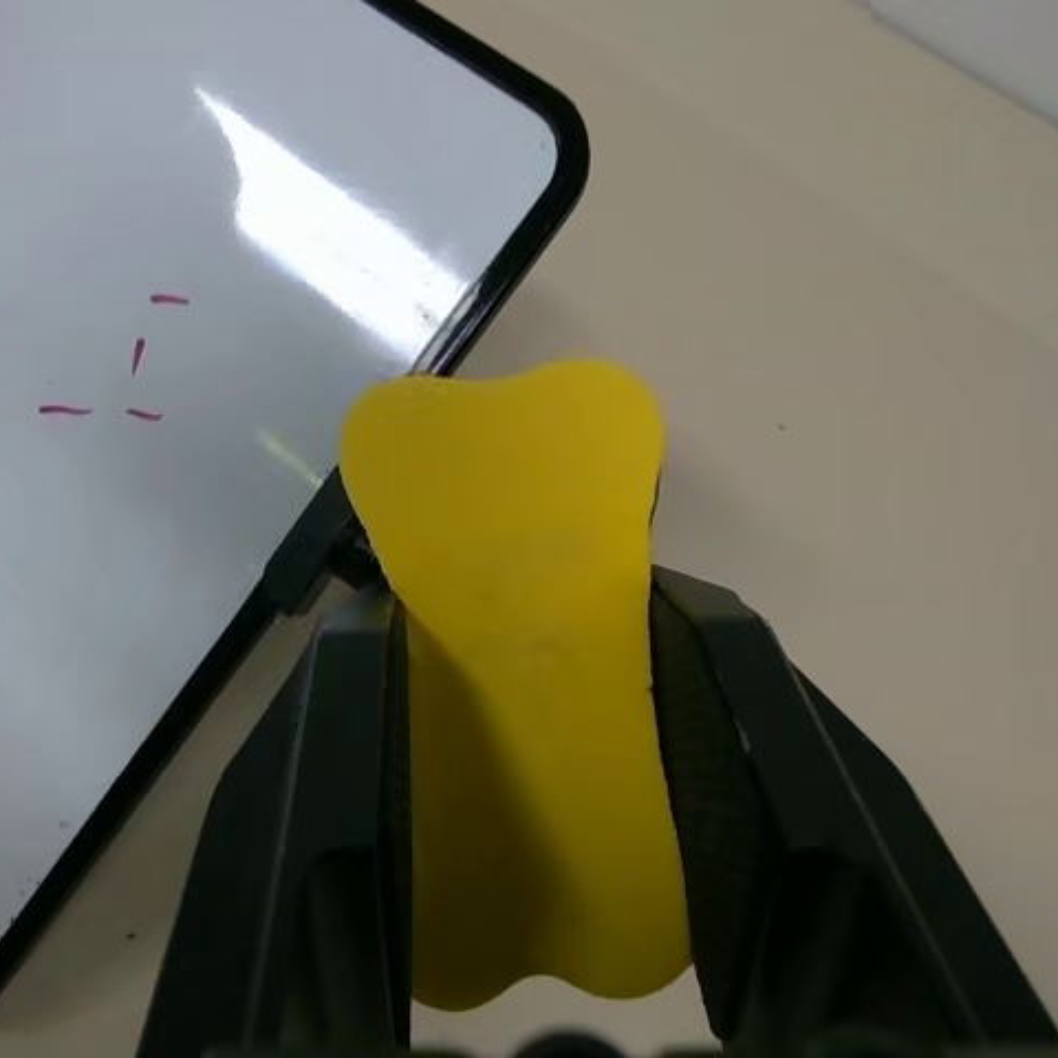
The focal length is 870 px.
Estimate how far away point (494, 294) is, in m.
0.146
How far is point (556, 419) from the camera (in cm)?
9.7
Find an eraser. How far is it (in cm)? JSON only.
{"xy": [519, 642], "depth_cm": 8.9}
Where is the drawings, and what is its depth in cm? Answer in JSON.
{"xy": [139, 351], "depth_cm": 15.9}
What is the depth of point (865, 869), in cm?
6.1
